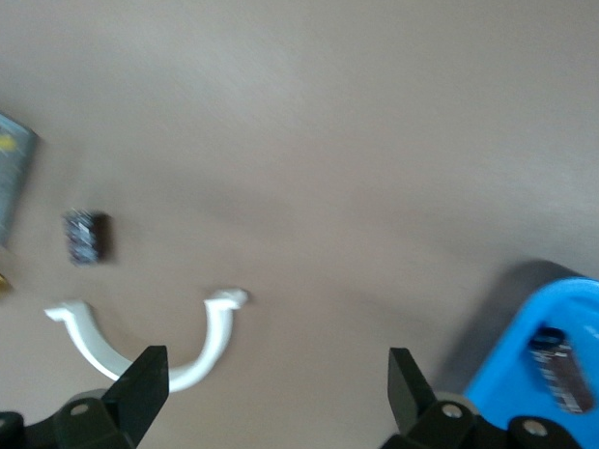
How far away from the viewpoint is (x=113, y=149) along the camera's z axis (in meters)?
0.342

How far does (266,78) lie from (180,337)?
10.15 inches

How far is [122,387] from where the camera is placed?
0.117 m

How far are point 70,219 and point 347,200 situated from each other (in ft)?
0.819

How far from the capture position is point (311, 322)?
343mm

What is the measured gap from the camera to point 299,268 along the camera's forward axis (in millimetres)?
334

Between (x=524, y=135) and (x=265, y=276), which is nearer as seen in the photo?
(x=524, y=135)

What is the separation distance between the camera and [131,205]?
1.149 ft

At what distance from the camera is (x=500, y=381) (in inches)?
12.67

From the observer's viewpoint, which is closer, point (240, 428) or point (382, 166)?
point (382, 166)

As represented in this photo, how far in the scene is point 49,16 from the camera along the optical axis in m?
0.326

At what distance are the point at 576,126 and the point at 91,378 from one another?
1.671ft

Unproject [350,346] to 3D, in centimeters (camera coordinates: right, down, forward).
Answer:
(4.6, 11.1, 34.1)

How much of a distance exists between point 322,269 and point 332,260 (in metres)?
0.013

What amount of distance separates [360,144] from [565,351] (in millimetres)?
225

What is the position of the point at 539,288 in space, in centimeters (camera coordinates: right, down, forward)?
(19.6, 5.2, 30.1)

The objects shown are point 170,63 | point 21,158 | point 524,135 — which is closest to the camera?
point 524,135

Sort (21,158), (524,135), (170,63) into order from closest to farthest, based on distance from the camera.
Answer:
(524,135)
(170,63)
(21,158)

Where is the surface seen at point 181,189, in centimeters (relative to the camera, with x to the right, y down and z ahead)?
(-10.7, -3.1, 33.8)

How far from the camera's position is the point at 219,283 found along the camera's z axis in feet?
1.151

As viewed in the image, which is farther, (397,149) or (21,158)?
(21,158)

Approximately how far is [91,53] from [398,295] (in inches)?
13.45

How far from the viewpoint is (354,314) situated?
33.4cm
